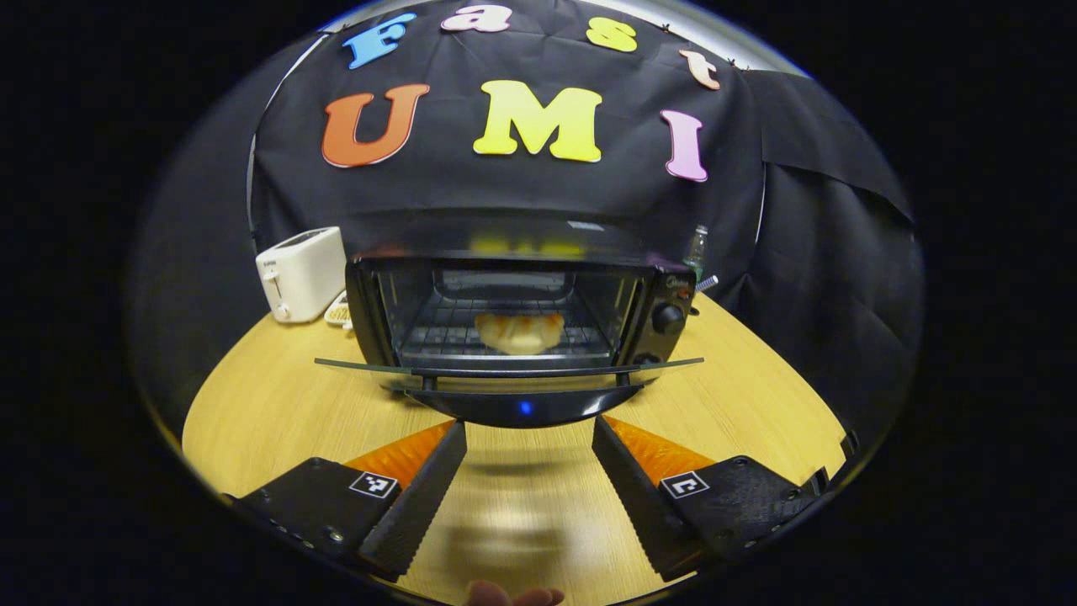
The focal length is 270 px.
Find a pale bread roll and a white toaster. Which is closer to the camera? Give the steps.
Pale bread roll: at (522, 335), depth ~ 26.3 cm
White toaster: at (308, 257), depth ~ 33.3 cm
Comparison: 26.3 < 33.3
Answer: pale bread roll
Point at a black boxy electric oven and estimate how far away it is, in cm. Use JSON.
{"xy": [458, 268], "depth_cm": 19.8}
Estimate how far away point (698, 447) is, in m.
0.224
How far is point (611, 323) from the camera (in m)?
0.285
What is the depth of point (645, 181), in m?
0.620
